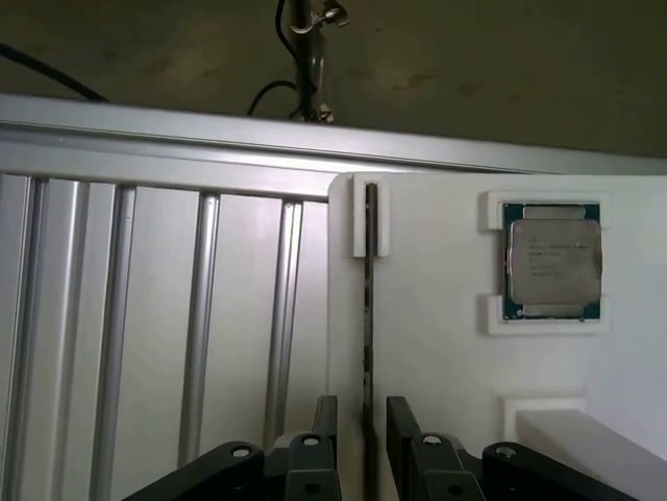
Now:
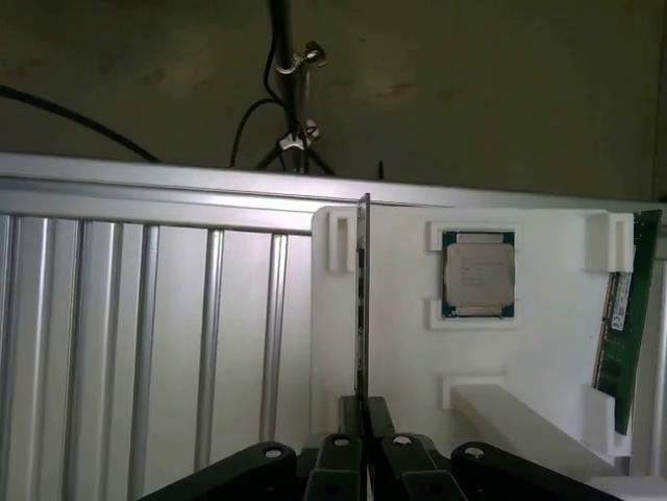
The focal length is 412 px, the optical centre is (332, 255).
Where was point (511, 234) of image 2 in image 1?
[595, 207]
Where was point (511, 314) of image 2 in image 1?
[596, 315]
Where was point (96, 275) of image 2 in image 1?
[53, 247]
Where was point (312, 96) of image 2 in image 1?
[325, 87]
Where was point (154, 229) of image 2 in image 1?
[131, 190]
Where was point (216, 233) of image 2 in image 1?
[210, 198]
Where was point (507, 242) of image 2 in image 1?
[590, 218]
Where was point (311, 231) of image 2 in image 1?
[329, 199]
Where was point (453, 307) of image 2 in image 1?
[519, 305]
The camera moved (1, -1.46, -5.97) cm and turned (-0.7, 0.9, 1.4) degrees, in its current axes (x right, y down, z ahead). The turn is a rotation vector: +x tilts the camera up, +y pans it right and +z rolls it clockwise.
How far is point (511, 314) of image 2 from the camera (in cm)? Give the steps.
In image 1: (596, 315)
Lens distortion: small
Corrected for the turn = (596, 315) rotated by (0.7, -0.9, -1.4) degrees = (588, 303)
Parallax in x = 588 - 511 = 77 px
Pixels from centre = 588 - 332 = 256 px
Depth = (focal length * move right - pixels from centre * move ahead) / parallax = (412 * 1 - 256 * (-5.97)) / 77 = (412 - (-1528.32)) / 77 = 1940.32 / 77 = 25.2 cm
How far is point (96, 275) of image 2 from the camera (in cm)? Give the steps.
In image 1: (53, 247)
Lens distortion: small
Corrected for the turn = (53, 247) rotated by (0.7, -0.9, -1.4) degrees = (43, 249)
Parallax in x = 43 - 96 = -53 px
Pixels from centre = 43 - 332 = -289 px
Depth = (focal length * move right - pixels from centre * move ahead) / parallax = (412 * 1 - (-289) * (-5.97)) / (-53) = (412 - 1725.33) / (-53) = -1313.33 / (-53) = 24.8 cm
